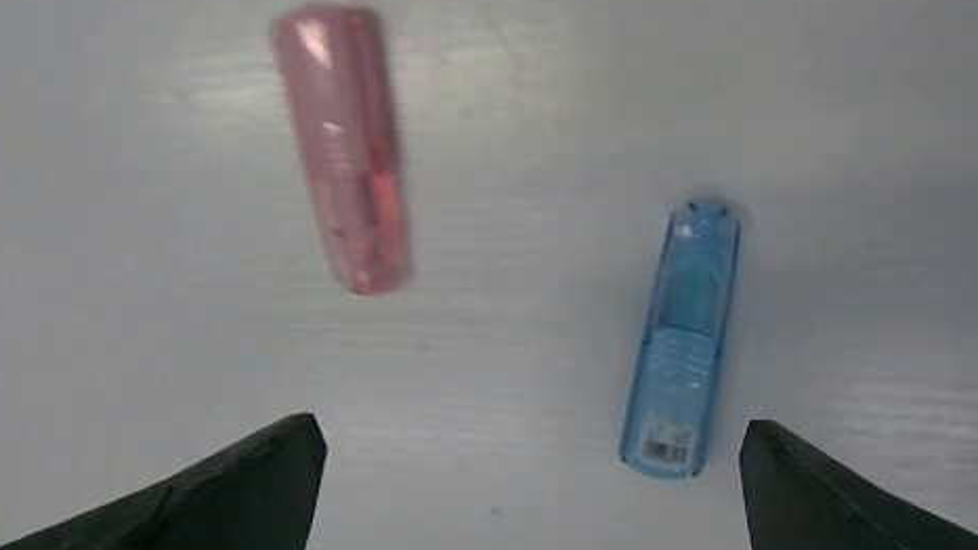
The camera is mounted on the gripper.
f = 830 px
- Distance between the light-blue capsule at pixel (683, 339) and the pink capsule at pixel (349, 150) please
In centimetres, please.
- 11.2 cm
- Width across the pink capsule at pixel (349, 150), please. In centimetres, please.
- 3.0 cm
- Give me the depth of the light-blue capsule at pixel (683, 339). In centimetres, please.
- 23.9 cm
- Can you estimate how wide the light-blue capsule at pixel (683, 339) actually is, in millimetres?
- 23 mm
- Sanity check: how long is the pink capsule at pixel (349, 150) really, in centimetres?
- 8.5 cm
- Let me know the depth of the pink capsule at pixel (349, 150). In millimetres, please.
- 242 mm
